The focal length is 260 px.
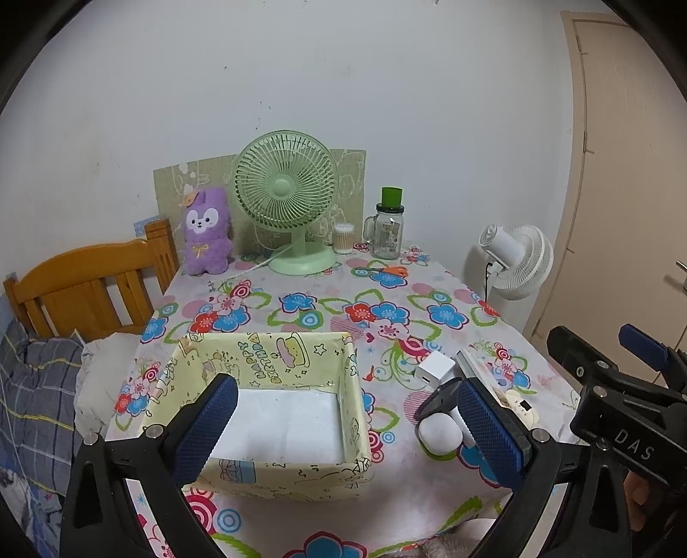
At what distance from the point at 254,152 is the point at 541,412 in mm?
647

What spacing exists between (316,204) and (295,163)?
0.09 metres

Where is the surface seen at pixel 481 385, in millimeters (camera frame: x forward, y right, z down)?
(97, 57, 36)

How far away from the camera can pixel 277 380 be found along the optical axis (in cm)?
29.8

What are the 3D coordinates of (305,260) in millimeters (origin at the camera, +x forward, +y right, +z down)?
(623, -97, -96)

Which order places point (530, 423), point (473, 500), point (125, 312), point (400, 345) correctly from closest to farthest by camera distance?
1. point (473, 500)
2. point (530, 423)
3. point (400, 345)
4. point (125, 312)

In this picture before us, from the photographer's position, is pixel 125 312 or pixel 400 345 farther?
pixel 125 312

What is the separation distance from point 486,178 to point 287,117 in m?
0.69

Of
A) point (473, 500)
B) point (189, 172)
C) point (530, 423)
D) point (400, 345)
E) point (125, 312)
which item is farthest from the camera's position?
point (125, 312)

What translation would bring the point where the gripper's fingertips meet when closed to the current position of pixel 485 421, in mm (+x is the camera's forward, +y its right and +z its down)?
(-51, 51, 10)

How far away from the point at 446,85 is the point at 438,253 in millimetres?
598

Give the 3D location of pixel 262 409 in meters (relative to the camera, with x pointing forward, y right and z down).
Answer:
(0.289, -0.101, 0.132)

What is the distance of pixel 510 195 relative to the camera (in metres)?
0.84

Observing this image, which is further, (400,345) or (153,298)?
(153,298)

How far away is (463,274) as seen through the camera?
3.217ft

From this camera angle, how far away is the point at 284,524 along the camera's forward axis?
0.18 meters

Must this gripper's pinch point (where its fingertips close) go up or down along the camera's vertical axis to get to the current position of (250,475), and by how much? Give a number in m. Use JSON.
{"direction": "down", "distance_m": 0.090}

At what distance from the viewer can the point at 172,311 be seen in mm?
459

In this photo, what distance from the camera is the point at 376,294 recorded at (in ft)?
1.76

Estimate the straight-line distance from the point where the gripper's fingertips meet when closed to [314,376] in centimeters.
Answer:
18.1

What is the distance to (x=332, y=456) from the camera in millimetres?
245

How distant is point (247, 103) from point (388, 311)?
0.61 metres

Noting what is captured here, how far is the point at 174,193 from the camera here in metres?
0.56

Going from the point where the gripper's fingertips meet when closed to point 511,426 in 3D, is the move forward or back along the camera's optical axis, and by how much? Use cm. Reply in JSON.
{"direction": "back", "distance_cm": 6.2}

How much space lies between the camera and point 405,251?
2.437 ft

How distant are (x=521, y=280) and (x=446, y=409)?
2.187ft
